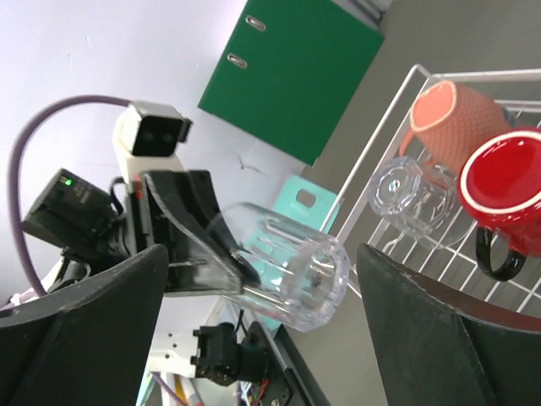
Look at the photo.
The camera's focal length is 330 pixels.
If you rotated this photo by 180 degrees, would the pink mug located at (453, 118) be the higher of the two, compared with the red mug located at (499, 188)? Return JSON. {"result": "no"}
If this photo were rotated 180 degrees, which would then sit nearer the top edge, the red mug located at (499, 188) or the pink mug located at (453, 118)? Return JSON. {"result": "the red mug"}
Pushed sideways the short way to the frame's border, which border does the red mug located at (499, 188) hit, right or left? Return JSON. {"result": "right"}
